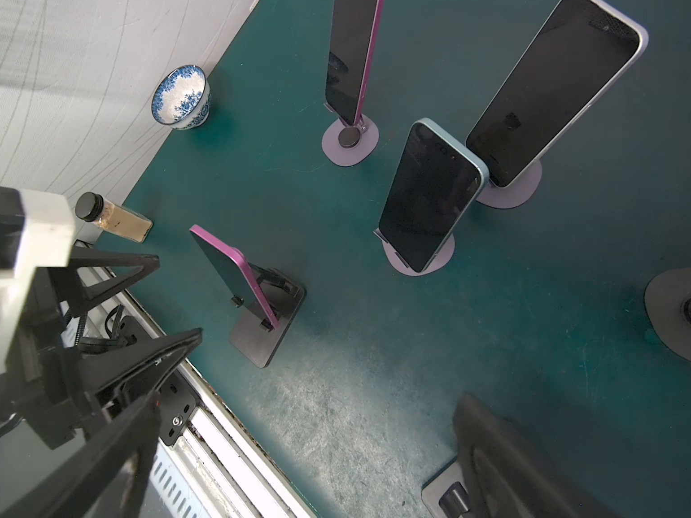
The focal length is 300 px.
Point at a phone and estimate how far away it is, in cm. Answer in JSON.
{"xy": [589, 42], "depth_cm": 22.5}
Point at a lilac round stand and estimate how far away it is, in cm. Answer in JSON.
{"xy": [343, 156], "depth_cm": 46.1}
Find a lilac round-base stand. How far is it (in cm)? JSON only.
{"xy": [508, 197], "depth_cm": 36.5}
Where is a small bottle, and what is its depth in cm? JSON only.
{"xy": [98, 212], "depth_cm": 46.8}
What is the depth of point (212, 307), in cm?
46.2
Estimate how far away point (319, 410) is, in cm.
36.8
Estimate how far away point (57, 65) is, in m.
0.46
